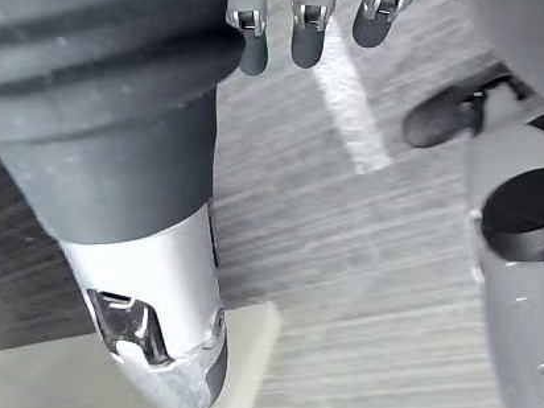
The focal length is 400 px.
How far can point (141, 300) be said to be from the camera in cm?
6.9

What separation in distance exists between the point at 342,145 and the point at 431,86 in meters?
0.157

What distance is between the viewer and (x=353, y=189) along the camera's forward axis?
69.1 centimetres

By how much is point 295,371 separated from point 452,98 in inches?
27.21

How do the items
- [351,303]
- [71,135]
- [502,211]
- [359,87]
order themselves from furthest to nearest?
[351,303], [359,87], [502,211], [71,135]

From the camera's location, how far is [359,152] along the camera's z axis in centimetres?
65.7

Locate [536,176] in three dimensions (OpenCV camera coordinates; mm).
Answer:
(201, -22, 313)

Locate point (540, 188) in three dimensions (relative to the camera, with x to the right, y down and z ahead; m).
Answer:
(0.198, -0.012, 0.305)

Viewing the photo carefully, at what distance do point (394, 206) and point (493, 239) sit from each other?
382 millimetres

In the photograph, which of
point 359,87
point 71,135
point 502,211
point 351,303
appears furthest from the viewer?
point 351,303

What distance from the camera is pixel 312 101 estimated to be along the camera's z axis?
2.084 ft

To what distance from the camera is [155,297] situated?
68mm

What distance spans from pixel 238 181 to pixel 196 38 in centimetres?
69.2

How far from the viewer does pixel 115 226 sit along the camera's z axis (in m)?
0.061

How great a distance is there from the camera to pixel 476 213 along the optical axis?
0.344 meters

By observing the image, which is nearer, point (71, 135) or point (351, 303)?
point (71, 135)

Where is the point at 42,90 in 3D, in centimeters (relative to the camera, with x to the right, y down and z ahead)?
(-2.8, -1.4, 4.7)

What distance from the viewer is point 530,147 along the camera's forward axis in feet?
1.176

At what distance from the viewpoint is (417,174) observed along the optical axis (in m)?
0.650

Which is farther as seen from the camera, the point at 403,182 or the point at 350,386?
the point at 350,386

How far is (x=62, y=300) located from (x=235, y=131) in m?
0.714

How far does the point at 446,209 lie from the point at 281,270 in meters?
0.329

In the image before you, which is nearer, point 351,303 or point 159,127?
point 159,127
